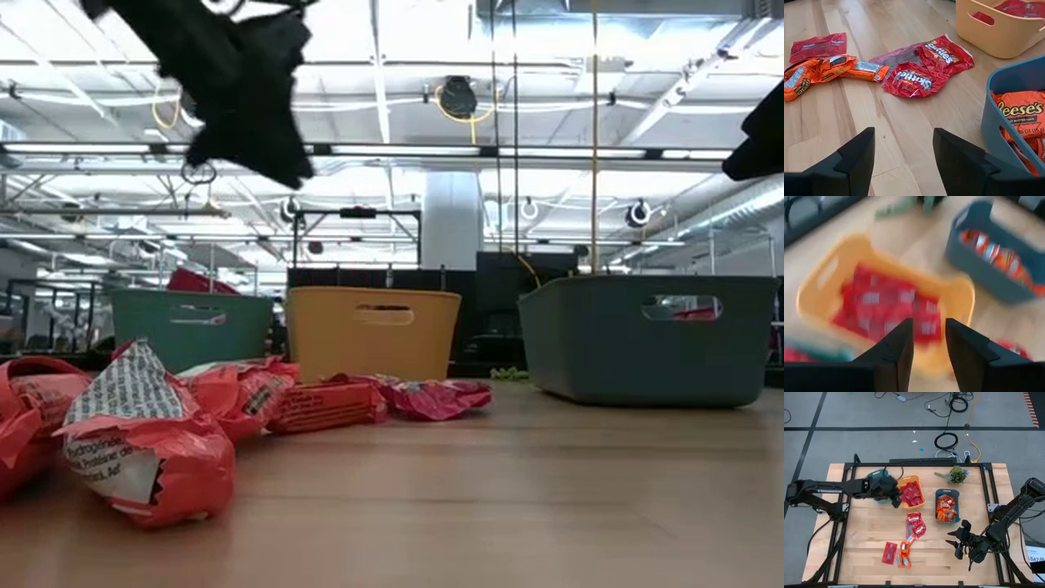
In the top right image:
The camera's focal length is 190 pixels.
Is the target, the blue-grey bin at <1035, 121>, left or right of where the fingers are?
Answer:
right
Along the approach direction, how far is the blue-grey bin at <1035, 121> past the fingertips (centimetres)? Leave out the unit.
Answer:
7
